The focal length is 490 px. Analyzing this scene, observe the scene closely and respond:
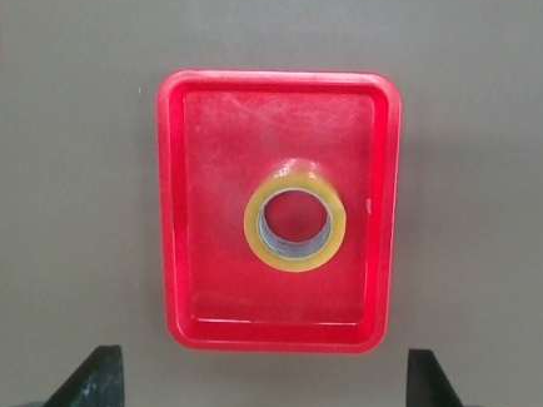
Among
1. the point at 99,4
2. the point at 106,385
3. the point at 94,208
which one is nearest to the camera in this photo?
the point at 106,385

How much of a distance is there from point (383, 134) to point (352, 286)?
7.56 inches

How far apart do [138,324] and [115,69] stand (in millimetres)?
318

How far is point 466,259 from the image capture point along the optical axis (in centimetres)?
58.0

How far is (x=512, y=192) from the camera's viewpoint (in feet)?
1.818

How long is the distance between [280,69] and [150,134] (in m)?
0.169

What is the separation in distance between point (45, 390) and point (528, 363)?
2.089 feet

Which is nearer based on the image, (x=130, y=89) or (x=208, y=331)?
(x=130, y=89)

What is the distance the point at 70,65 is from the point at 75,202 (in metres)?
0.161

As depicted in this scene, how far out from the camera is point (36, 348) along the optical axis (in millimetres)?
656

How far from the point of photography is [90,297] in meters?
0.631

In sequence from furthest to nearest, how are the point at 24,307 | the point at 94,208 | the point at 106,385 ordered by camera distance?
the point at 24,307 → the point at 94,208 → the point at 106,385

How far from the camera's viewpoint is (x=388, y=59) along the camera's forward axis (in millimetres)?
527

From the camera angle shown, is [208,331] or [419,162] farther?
[208,331]

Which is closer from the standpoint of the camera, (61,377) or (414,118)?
(414,118)

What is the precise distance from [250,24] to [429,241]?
1.075 feet

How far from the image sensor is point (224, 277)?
1.998ft

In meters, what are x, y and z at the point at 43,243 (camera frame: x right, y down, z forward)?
(-0.282, 0.049, 0.617)

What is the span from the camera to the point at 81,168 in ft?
1.931

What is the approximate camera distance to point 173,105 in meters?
0.537

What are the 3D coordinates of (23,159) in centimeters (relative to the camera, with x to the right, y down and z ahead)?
(-29.5, -5.3, 59.1)

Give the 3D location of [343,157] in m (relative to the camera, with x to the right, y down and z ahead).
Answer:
(0.084, -0.054, 0.561)

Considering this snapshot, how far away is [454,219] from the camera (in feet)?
1.865
